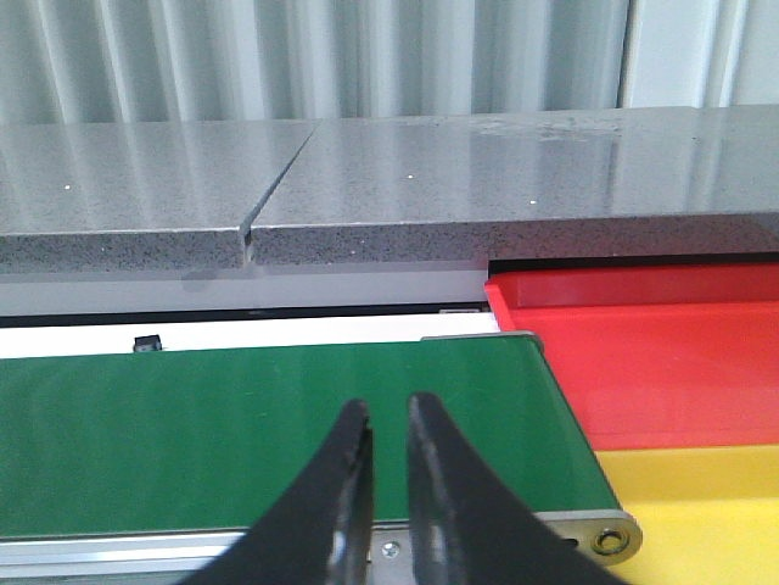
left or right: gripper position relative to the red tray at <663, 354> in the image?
Left.
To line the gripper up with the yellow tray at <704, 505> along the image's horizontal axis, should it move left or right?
Right.
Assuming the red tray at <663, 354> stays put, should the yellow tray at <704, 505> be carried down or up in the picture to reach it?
Up.
